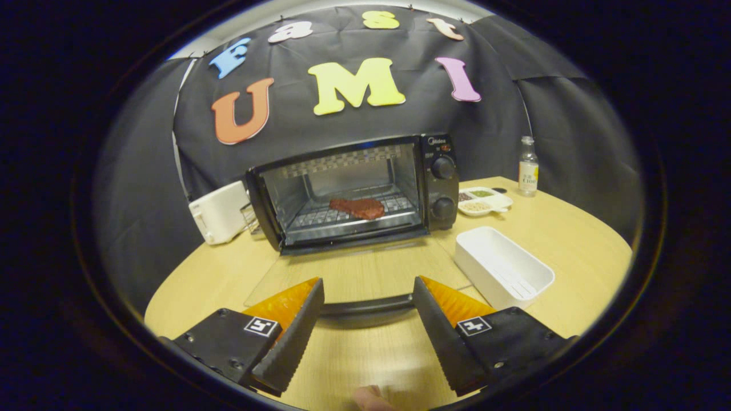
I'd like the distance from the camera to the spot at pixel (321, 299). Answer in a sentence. The camera is separated from the spot at pixel (321, 299) by 13.0 centimetres.
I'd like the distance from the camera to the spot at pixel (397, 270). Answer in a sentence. The camera is separated from the spot at pixel (397, 270) by 26.6 centimetres.
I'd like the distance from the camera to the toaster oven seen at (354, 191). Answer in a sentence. The camera is separated from the toaster oven seen at (354, 191) by 49.4 centimetres.
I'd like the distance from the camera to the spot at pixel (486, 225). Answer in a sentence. The camera is separated from the spot at pixel (486, 225) by 32.4 centimetres.
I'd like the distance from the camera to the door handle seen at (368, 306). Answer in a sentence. The camera is separated from the door handle seen at (368, 306) by 15.2 centimetres.
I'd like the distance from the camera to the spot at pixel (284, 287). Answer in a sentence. The camera is separated from the spot at pixel (284, 287) by 24.3 centimetres.
